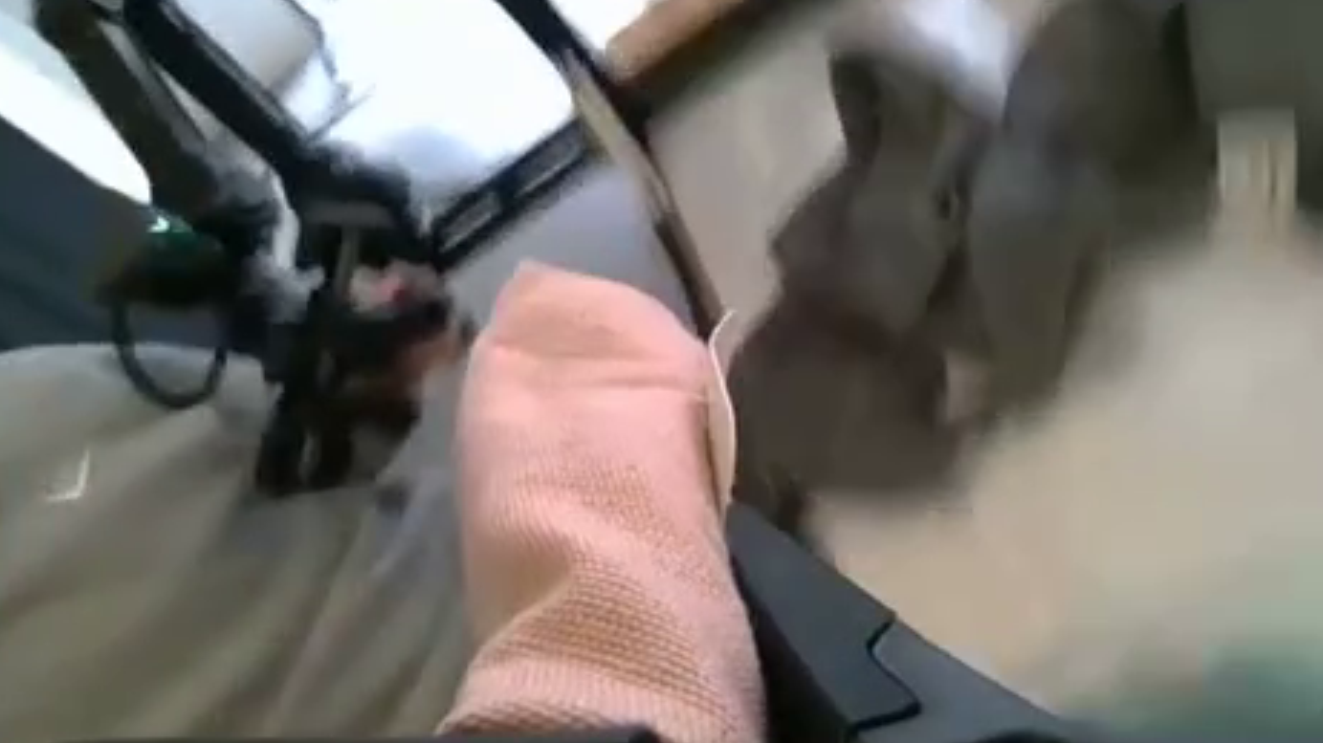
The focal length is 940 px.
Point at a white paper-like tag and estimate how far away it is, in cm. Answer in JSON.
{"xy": [1258, 147], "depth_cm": 50.5}
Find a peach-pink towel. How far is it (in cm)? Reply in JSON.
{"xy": [609, 612], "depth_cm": 7.5}
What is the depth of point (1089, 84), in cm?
53.2
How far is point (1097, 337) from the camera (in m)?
0.527
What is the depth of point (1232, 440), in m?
0.468
